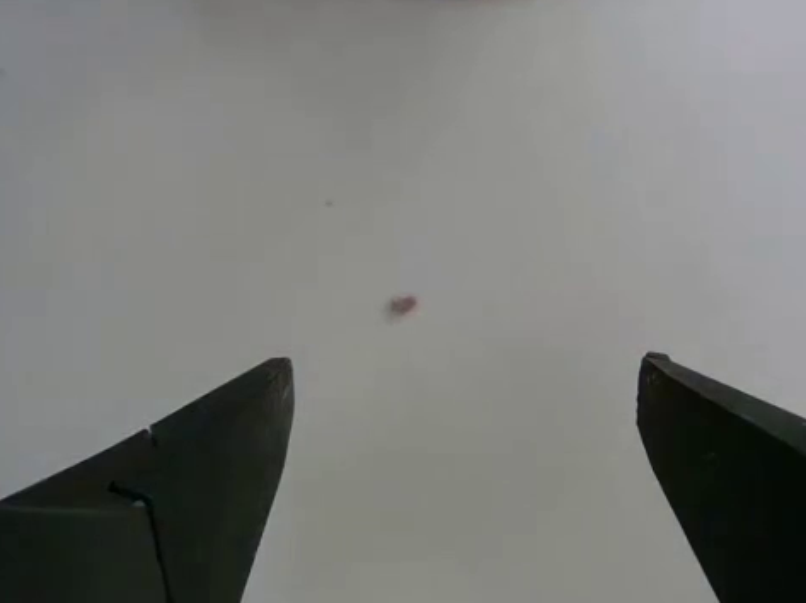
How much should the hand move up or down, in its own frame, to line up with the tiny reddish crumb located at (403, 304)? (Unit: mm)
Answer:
Down: 25 mm
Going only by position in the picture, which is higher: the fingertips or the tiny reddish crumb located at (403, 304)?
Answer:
The tiny reddish crumb located at (403, 304)
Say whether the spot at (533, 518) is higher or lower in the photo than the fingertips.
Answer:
Lower
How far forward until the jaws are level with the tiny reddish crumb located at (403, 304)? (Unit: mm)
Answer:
Approx. 108 mm
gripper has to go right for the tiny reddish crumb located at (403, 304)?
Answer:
No
